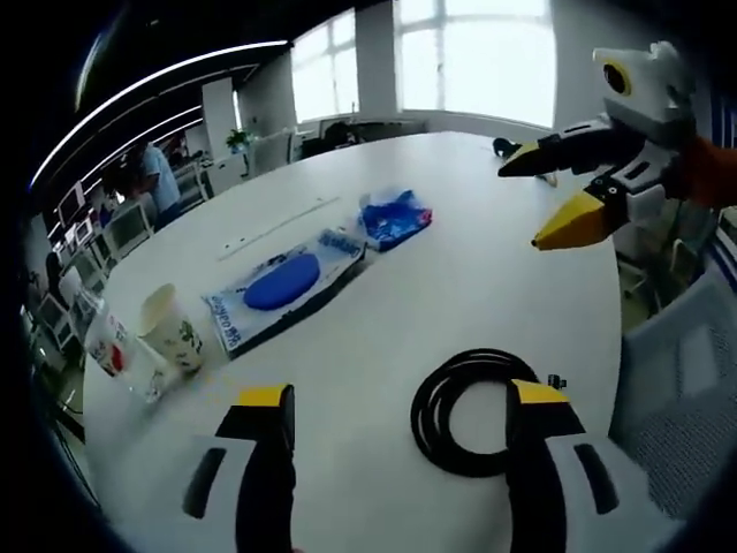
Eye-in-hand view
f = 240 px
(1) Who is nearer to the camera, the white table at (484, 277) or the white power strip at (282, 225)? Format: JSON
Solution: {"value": "white table"}
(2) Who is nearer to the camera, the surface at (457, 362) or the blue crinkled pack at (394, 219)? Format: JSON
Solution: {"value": "surface at (457, 362)"}
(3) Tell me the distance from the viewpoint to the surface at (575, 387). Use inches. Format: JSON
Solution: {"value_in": 6}
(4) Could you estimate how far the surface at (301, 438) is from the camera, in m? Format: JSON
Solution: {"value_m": 0.15}
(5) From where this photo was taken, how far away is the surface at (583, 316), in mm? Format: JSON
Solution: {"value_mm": 224}
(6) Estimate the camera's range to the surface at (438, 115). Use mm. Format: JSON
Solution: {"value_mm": 2020}
